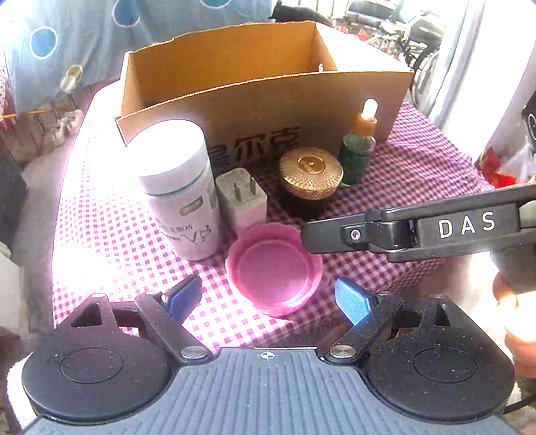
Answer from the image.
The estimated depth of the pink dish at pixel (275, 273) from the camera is 18.8cm.
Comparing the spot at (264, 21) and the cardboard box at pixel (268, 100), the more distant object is the spot at (264, 21).
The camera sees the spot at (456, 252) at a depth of 7.9cm.
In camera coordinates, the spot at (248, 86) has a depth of 16.1cm.
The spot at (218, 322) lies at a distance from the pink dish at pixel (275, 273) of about 5.7cm.
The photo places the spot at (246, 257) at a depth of 19.2cm.
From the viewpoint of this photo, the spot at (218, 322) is 17.0cm away.
